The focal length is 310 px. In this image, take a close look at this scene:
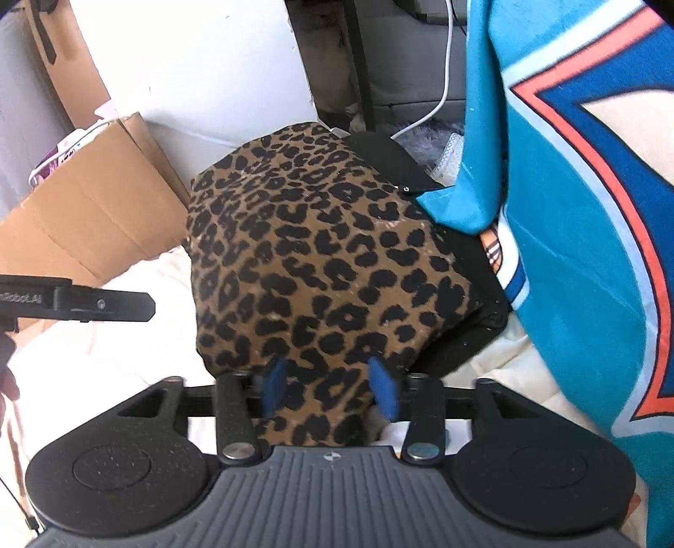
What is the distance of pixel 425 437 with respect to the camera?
61 millimetres

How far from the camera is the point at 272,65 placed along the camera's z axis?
0.306 m

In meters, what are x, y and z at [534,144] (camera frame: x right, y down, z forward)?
(0.086, -0.060, 0.102)

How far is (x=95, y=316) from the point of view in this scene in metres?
0.137

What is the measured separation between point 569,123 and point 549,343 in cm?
13.5

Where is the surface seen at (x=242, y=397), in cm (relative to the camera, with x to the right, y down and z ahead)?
(-2.4, 3.0, 7.8)

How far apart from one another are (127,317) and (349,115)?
0.560 metres

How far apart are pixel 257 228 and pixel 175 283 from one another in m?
0.176

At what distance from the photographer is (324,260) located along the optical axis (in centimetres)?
21.5

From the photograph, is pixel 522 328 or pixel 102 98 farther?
pixel 102 98

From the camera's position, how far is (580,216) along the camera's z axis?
96mm

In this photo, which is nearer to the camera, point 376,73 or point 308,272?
point 308,272

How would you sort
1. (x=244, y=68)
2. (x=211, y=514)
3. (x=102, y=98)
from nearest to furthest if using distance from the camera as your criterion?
(x=211, y=514) < (x=244, y=68) < (x=102, y=98)

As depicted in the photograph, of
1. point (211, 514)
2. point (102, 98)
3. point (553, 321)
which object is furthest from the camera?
point (102, 98)

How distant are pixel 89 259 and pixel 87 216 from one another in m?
0.090

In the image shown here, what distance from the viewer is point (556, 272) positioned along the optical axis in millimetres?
132

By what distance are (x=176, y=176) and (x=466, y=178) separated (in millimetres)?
349

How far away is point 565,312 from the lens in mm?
136

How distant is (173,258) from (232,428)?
0.374 metres

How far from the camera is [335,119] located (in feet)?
1.908

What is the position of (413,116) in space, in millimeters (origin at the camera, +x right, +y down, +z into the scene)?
(152, -319, 516)

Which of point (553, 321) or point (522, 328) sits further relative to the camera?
point (522, 328)

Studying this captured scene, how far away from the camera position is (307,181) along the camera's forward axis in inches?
10.38
